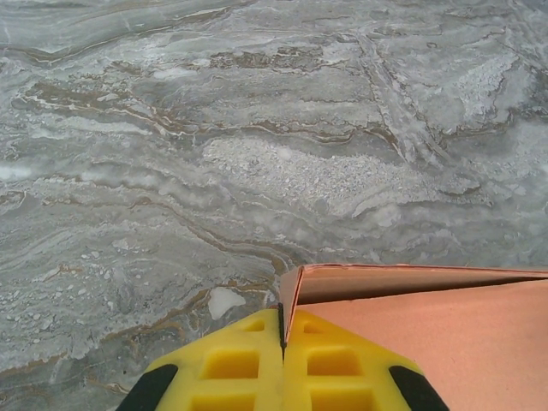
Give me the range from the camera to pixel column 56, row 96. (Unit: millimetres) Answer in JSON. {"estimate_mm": 278}
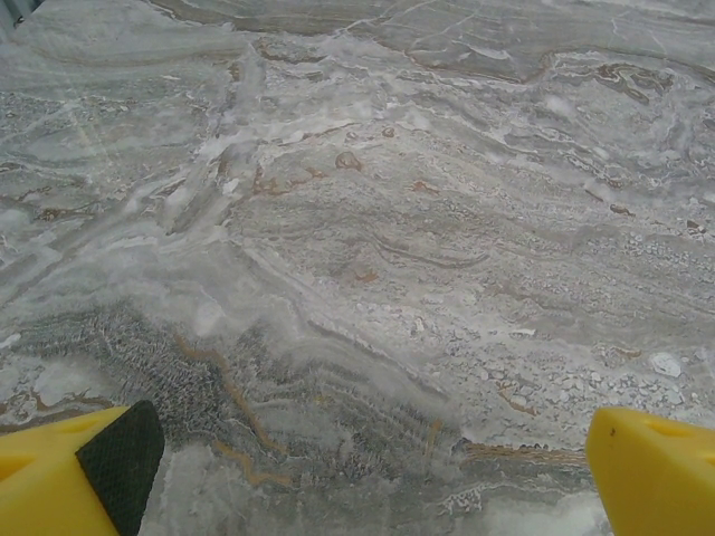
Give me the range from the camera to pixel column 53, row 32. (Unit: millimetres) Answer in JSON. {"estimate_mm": 307}
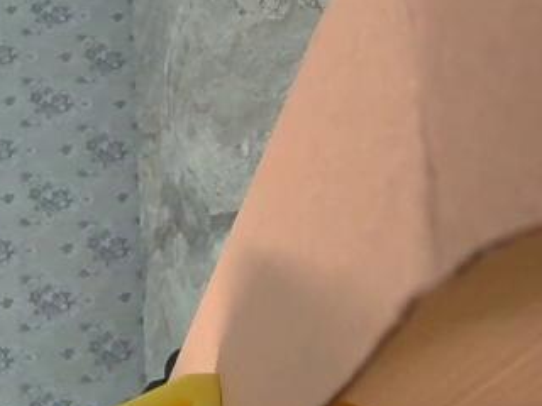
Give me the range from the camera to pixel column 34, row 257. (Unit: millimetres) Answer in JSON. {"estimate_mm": 716}
